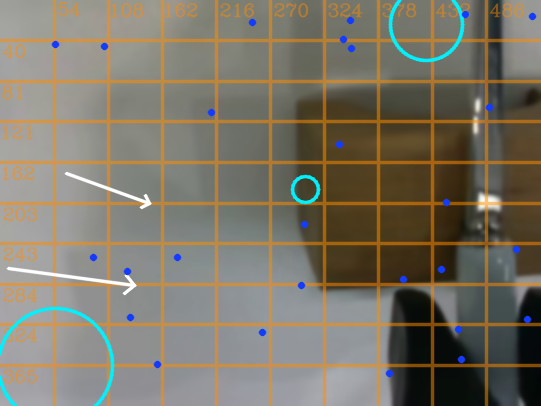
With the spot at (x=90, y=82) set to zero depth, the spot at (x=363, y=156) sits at -2.4cm.
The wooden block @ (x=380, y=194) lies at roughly 9.2cm from the camera.
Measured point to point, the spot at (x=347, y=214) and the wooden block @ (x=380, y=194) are 0.7cm apart.
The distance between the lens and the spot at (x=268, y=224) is 13.2cm.
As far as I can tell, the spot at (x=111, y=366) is 14.6cm from the camera.
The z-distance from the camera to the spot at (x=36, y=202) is 12.4cm.
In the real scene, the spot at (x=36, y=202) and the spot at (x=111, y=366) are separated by 5.2cm, point to point.
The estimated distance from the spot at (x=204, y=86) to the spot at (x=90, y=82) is 2.5cm.
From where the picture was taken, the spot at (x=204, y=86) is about 11.6cm away.
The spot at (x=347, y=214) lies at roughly 9.3cm from the camera.
